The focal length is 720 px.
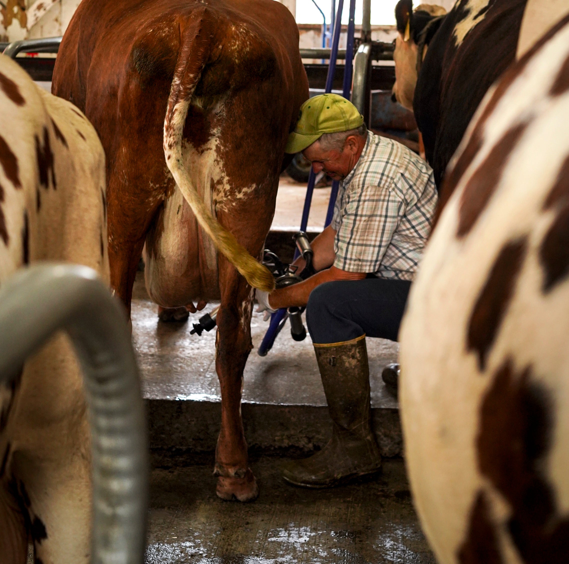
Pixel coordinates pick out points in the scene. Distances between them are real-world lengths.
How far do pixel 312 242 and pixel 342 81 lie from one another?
1613 mm

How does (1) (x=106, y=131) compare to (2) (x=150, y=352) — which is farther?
(2) (x=150, y=352)

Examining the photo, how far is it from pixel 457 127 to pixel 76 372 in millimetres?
1723

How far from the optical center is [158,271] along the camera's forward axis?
2.58m

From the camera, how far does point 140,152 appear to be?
2230mm

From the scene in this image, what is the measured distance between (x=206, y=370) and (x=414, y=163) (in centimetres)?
129

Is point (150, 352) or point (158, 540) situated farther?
point (150, 352)

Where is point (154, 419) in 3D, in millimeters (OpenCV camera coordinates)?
(-502, 530, 2766)

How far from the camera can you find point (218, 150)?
7.52ft

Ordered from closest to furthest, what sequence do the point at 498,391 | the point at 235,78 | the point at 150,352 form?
1. the point at 498,391
2. the point at 235,78
3. the point at 150,352

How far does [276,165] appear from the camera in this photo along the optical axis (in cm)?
244

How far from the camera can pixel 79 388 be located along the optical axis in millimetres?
1167

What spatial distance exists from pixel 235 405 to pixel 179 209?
2.31 feet

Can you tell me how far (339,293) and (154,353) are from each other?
48.4 inches

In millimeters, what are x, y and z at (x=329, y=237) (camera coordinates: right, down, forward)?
(185, -180, 2910)

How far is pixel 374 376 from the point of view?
3.11 meters

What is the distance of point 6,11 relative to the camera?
40.5 ft

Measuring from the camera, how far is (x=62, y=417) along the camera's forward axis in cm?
115

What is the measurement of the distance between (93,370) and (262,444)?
2.36 meters

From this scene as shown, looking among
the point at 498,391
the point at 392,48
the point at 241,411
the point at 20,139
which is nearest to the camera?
the point at 498,391

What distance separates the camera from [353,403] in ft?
8.33

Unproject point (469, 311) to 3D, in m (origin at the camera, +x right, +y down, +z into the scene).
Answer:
(0.16, 0.03, 0.61)
